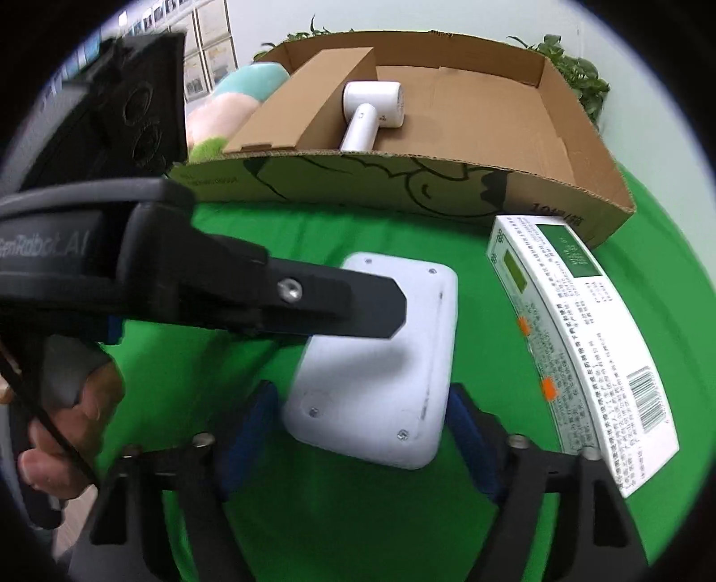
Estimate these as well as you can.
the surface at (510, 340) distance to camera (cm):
14.7
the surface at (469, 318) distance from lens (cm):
15.7
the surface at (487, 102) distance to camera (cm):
25.8
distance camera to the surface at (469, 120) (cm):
24.7
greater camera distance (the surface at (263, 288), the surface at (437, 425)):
surface at (437, 425)
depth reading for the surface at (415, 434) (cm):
9.7
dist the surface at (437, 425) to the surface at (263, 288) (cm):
8.4
